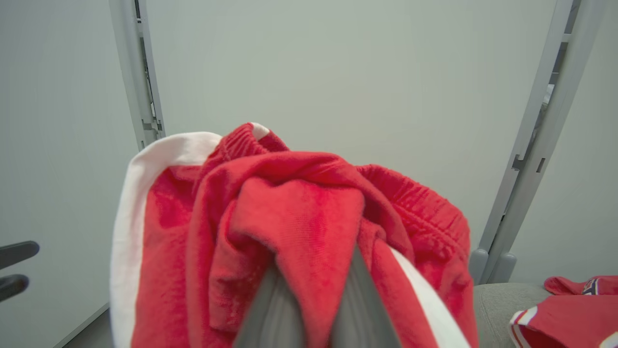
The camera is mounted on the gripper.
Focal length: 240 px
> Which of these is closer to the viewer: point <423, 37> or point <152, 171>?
Point <152, 171>.
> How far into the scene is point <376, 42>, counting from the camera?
516 millimetres.
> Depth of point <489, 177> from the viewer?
556 millimetres.
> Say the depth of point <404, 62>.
518 millimetres.
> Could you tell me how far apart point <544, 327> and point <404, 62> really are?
500 millimetres.
